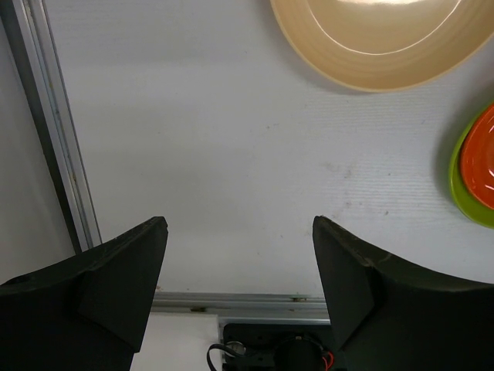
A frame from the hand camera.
| gripper-closest of the orange plate @ x=477, y=151 and the pale yellow plate @ x=373, y=45 | pale yellow plate |
| the green plate @ x=479, y=212 forward separation from the jaw tips along the tool axis (millimeters) | 92 |
| fingertip-to-green plate @ x=479, y=212 lateral offset (millimeters; count right as positive) | 242 |
